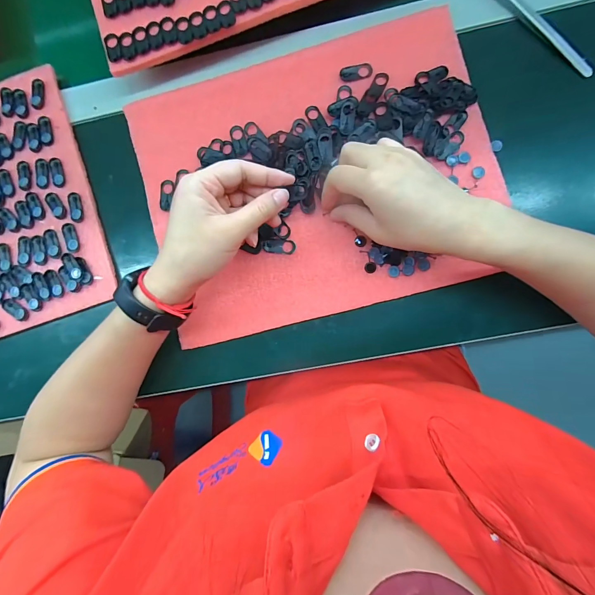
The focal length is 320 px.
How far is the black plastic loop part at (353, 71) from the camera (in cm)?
31.4
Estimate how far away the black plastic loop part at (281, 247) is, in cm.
31.2
